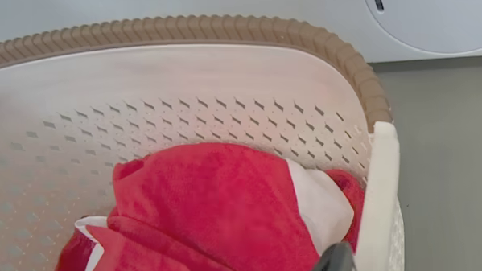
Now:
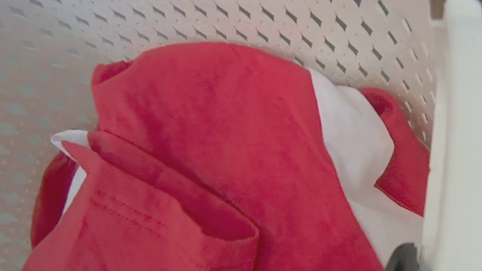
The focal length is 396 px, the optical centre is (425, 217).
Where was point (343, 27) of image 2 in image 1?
[311, 129]
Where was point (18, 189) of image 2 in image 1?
[39, 267]
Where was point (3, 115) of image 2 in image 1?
[30, 206]
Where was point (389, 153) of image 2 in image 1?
[350, 218]
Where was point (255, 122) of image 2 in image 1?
[248, 202]
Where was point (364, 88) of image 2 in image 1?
[329, 170]
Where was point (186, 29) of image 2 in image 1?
[189, 134]
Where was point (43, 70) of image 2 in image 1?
[66, 169]
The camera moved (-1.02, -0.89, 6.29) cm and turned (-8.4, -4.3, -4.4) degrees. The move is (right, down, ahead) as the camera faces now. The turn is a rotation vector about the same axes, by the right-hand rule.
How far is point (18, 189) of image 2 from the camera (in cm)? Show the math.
Same point in image 1: (39, 267)
Lens distortion: too large to triangulate
Estimated depth ≈ 21.9 cm
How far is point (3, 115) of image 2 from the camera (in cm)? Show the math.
Same point in image 1: (30, 206)
Lens distortion: too large to triangulate
Estimated depth ≈ 20.9 cm
